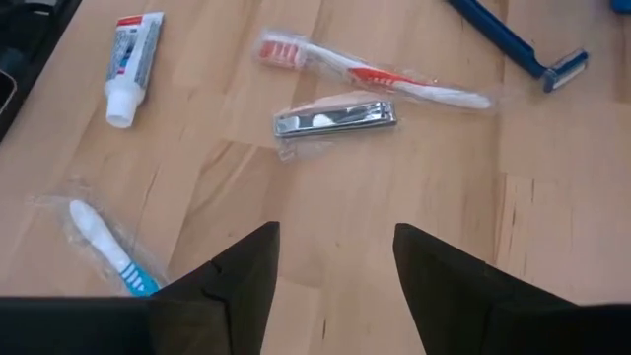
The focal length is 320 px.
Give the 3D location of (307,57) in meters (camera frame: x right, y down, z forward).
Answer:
(-0.004, -0.088, 0.229)

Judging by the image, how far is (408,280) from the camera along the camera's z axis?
93 millimetres

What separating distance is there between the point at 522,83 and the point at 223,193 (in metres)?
0.212

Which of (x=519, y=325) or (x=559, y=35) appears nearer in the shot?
(x=519, y=325)

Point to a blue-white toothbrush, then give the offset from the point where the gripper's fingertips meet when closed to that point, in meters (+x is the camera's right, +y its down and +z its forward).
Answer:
(104, 246), offset (-0.133, 0.020, 0.077)

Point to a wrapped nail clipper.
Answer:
(335, 117)

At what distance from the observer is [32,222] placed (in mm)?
202

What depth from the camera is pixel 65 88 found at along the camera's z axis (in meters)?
0.233

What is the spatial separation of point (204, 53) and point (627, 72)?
0.293 meters

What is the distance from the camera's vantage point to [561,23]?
9.01 inches

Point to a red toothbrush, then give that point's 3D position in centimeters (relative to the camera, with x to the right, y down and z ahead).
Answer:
(375, 73), at (4.3, -7.3, 21.7)

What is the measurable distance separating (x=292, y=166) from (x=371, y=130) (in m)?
0.056

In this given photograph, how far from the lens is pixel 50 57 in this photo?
9.54 inches

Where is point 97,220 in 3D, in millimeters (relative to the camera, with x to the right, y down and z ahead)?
(-132, 25, 194)

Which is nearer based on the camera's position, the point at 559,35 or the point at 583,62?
the point at 583,62

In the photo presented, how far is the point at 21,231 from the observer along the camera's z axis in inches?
7.89

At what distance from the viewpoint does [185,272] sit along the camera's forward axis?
0.188 m

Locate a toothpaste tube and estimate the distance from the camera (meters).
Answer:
(133,64), 0.220 meters

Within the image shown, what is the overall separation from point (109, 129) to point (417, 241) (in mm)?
221

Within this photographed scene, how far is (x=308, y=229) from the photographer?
192 millimetres
